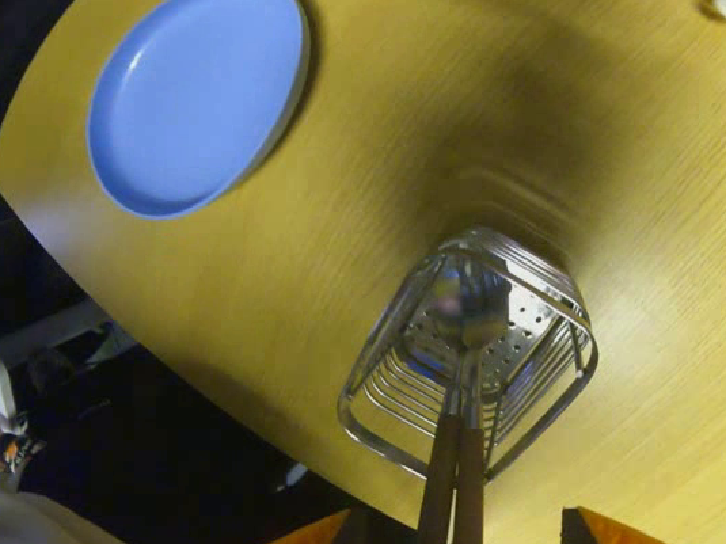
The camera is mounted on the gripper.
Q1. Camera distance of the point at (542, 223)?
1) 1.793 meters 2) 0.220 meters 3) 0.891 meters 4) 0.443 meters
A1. 2

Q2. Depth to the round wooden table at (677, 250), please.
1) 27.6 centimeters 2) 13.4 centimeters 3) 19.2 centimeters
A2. 3

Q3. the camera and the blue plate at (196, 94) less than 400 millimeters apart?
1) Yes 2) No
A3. 1

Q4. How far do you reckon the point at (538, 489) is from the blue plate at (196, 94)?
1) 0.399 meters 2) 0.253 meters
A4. 1

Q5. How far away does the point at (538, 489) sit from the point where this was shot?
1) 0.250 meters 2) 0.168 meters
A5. 1

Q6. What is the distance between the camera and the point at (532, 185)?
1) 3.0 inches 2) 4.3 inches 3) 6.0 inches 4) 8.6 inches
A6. 4

